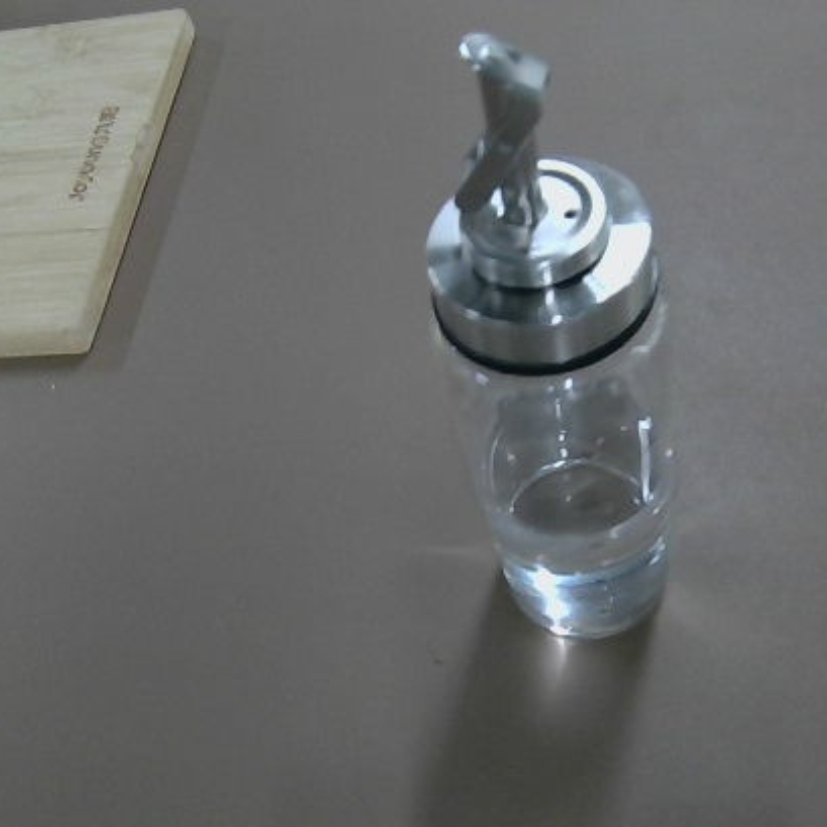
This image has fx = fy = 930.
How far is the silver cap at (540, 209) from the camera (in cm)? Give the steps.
Actual size ≈ 4.4 cm
Endpoints: (456, 195), (649, 228)
Size in pixels = sqrt((649 - 456)^2 + (228 - 195)^2) = 196 px
Depth = focal length * actual size / size in pixels = 930 * 4.4 / 196 = 20.9 cm
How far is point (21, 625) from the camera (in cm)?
36.9
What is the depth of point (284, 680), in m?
0.339
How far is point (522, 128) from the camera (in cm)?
17.7
